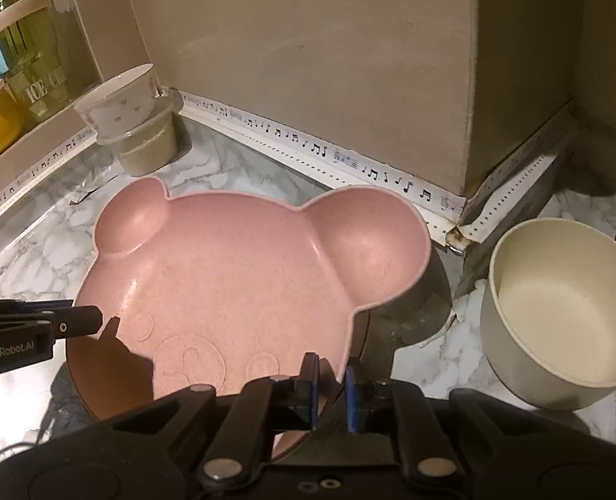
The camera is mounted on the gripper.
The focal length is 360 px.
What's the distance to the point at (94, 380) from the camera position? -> 17 centimetres
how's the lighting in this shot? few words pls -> dim, warm, with noticeable shadows
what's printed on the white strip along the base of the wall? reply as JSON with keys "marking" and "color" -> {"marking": "music notes", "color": "black"}
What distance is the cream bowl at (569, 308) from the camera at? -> 21 centimetres
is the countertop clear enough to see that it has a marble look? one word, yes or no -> Yes
